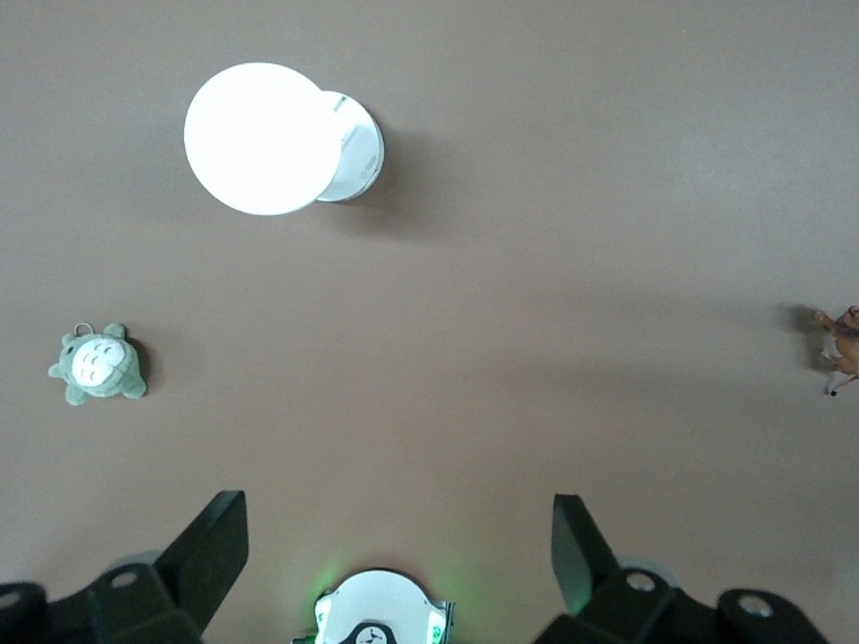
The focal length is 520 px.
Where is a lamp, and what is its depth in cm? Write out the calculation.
Location: (275, 144)
Endpoints: (283, 67), (283, 212)
Apparent span = 212 - 67 = 145 px
Physical span: about 11.0 cm
Distance = focal length * physical span / apparent span = 520 * 11.0 / 145 = 39.4 cm
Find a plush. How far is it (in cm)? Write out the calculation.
Location: (99, 365)
Endpoints: (49, 368), (137, 358)
Apparent span = sqrt((137 - 49)^2 + (368 - 358)^2) = 89 px
Physical span: about 11.1 cm
Distance = focal length * physical span / apparent span = 520 * 11.1 / 89 = 64.9 cm
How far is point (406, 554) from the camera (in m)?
0.73
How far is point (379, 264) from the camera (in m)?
0.64
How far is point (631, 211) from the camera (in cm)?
60.7
